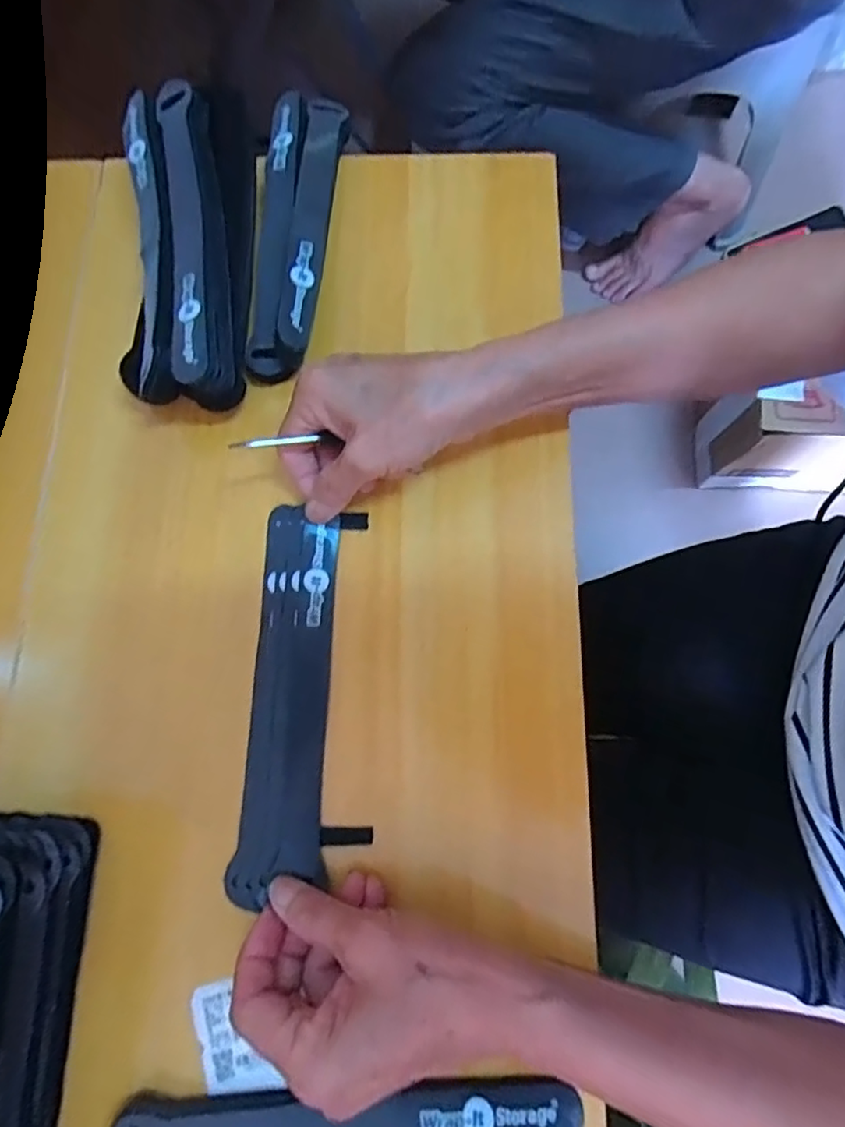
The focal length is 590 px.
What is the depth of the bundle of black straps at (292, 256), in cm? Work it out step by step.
Opposite edges: (314, 99), (264, 384)
Actual size ≈ 17.4 cm
Apparent size = sqrt((314 - 264)^2 + (384 - 99)^2) = 289 px
Depth = focal length * actual size / apparent size = 590 * 17.4 / 289 = 35.5 cm
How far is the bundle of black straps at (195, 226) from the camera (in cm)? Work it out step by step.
Opposite edges: (182, 81), (176, 400)
Actual size ≈ 18.8 cm
Apparent size = sqrt((182 - 176)^2 + (400 - 81)^2) = 319 px
Depth = focal length * actual size / apparent size = 590 * 18.8 / 319 = 34.8 cm
